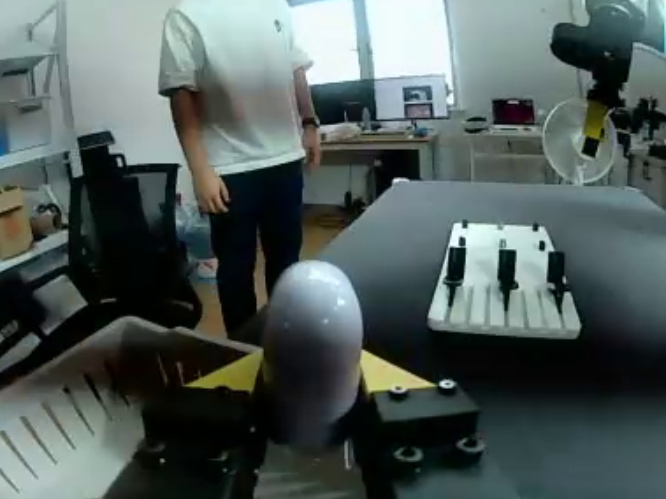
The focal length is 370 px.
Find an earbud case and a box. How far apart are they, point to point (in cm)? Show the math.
Earbud case: pixel (311, 350), depth ≈ 8.1 cm
Box: pixel (37, 461), depth ≈ 15.9 cm
Gap in the image plane ≈ 23.4 cm
Depth gap = 15.9 - 8.1 = 7.8 cm
Straight-line distance = √(gap in the image plane² + depth gap²) = √(23.4² + 7.8²) = 24.7 cm
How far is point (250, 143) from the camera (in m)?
1.052
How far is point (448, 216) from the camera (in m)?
0.644
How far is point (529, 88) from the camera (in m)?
2.525
